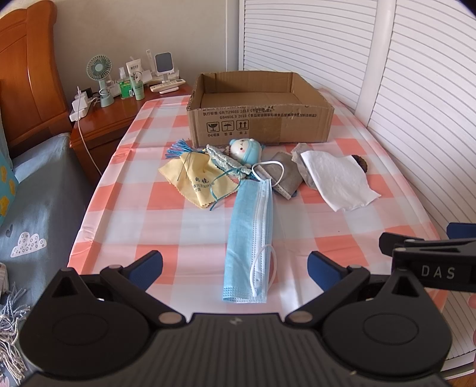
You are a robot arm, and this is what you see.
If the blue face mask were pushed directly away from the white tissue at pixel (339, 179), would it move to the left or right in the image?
left
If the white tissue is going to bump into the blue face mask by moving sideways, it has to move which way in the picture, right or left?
left
